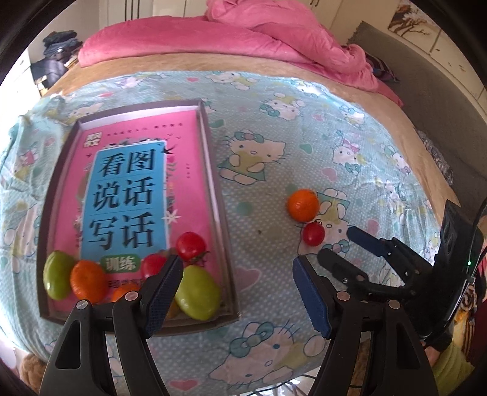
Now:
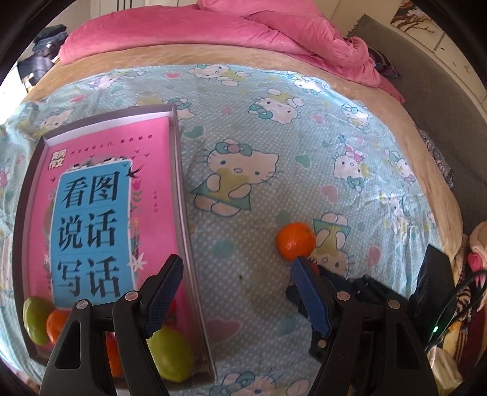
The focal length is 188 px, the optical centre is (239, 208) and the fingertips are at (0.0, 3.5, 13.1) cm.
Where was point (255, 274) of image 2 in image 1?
[271, 230]
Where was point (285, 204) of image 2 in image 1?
[293, 179]
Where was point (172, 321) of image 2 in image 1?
[201, 264]
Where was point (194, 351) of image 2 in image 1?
[219, 295]
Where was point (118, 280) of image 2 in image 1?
[152, 232]
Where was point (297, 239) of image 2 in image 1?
[305, 201]
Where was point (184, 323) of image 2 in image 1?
[211, 268]
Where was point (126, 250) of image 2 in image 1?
[161, 207]
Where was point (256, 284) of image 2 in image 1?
[272, 238]
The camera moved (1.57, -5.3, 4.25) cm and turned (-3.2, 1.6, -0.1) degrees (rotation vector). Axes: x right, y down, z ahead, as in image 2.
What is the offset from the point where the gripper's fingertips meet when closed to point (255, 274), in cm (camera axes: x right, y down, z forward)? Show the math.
Match in image 1: (271, 230)
Lens distortion: small
Corrected for the turn = (271, 230) rotated by (3.2, -1.6, 0.1) degrees = (265, 219)
Parallax in y = 219 - 274 = -55 px
Pixels from centre = 219 - 208 = 11 px
Depth = (focal length × move down - pixels from centre × move ahead) / parallax = (188 × (-5.3) - 11 × 4.25) / (-55) = (-996.4 - 46.75) / (-55) = -1043.15 / (-55) = 19.0 cm
Right of the camera ≈ 1.6 cm
Down from the camera ≈ 6.9 cm
From the fingertips = (right, down, depth) - fingertips = (1.6, 6.9, 19.0) - (0.0, 3.5, 13.1) = (1.6, 3.4, 5.9) cm
Between the fingers? no
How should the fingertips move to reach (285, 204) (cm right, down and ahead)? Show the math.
Match in image 1: (293, 179)
Lens distortion: small
Corrected for the turn = (293, 179) rotated by (3.2, -1.6, 0.1) degrees = (288, 168)
Parallax in y = 168 - 204 = -36 px
Pixels from centre = 168 - 208 = -40 px
Depth = (focal length × move down - pixels from centre × move ahead) / parallax = (188 × (-5.3) - (-40) × 4.25) / (-36) = (-996.4 - (-170)) / (-36) = -826.4 / (-36) = 23.0 cm
Right of the camera = (x - centre x) × depth / focal length = (285 - 239) × 23.0 / 188 = 5.6 cm
Down from the camera = (y - centre y) × depth / focal length = (204 - 208) × 23.0 / 188 = -0.5 cm
From the fingertips = (right, down, depth) - fingertips = (5.6, -0.5, 23.0) - (0.0, 3.5, 13.1) = (5.6, -4.0, 9.9) cm
Between the fingers? no
